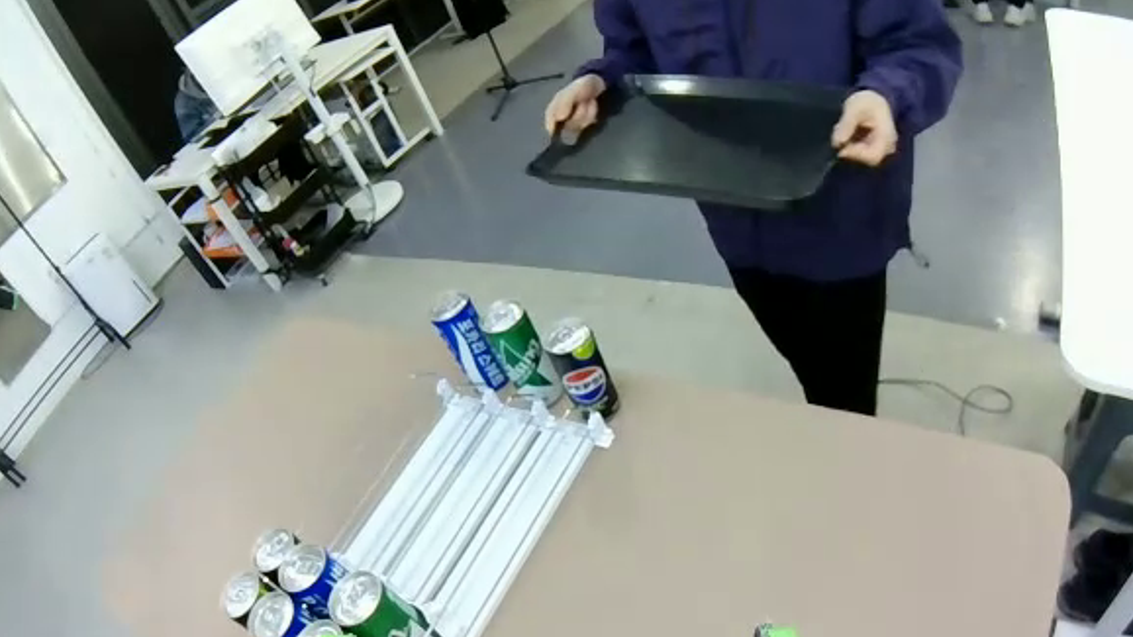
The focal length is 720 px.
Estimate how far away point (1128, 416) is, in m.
1.041
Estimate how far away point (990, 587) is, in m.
0.523
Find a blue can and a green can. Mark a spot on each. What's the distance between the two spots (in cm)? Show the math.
Blue can: pixel (457, 324), depth ≈ 79.4 cm
Green can: pixel (508, 330), depth ≈ 74.1 cm
Gap in the image plane ≈ 6.5 cm
Depth gap = 79.4 - 74.1 = 5.3 cm
Total distance = √(gap in the image plane² + depth gap²) = √(6.5² + 5.3²) = 8.4 cm
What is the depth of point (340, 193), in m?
3.317
